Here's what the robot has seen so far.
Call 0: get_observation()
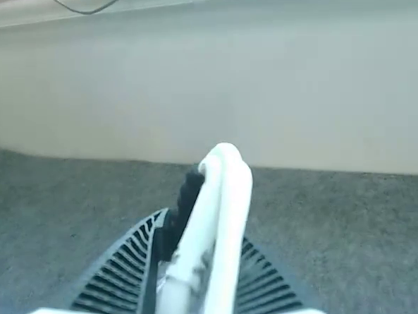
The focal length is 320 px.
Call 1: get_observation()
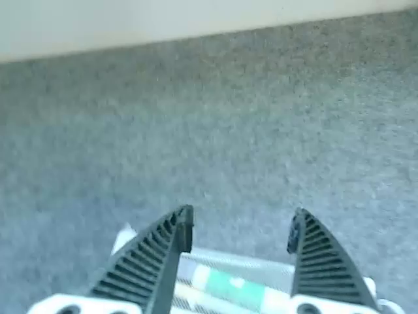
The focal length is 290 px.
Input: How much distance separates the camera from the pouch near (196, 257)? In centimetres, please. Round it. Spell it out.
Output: Twenty-seven centimetres
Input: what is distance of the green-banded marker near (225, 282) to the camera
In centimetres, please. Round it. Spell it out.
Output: Twenty-six centimetres
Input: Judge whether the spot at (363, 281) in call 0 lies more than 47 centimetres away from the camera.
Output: No
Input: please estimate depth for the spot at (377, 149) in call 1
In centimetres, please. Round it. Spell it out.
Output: Thirty centimetres
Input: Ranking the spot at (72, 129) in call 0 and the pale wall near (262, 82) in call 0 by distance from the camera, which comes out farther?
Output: The spot at (72, 129) in call 0
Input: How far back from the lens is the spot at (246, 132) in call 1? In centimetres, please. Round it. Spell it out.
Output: Thirty-three centimetres
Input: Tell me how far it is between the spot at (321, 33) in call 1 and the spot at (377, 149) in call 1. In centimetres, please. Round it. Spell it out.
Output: Eighteen centimetres
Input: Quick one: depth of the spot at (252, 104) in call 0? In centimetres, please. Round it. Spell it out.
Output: Forty-one centimetres
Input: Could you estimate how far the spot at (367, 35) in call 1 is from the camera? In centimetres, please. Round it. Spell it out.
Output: Thirty-seven centimetres
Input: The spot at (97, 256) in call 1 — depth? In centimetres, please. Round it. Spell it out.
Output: Twenty-nine centimetres
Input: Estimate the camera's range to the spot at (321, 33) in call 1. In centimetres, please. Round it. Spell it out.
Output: Thirty-eight centimetres
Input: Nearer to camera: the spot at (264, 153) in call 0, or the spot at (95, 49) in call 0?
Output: The spot at (95, 49) in call 0
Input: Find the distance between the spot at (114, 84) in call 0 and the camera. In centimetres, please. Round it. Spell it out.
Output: Forty-three centimetres
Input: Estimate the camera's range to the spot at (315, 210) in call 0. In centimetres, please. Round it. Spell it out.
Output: Thirty-six centimetres
